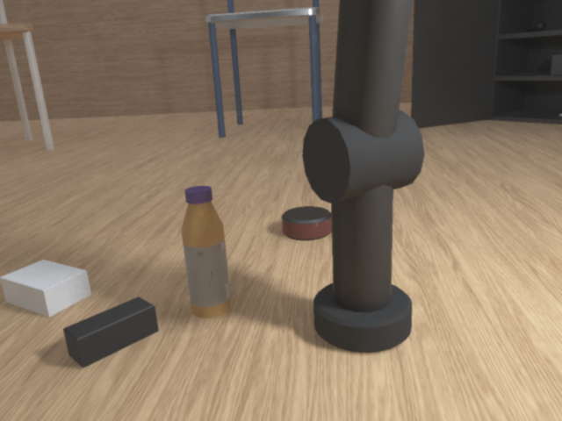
Question: depth check: the can near (306, 223) vs the box near (46, 287), which is farther
Answer: the can

Question: Which object has the greater depth, point (459, 188) or point (336, 324)?
Answer: point (459, 188)

Question: Between point (332, 144) and the bottle near (205, 255), which is further from where the shot was taken?
Answer: the bottle near (205, 255)

Question: I want to know how far the block near (111, 331) is from the camera.
Answer: 48.4 centimeters

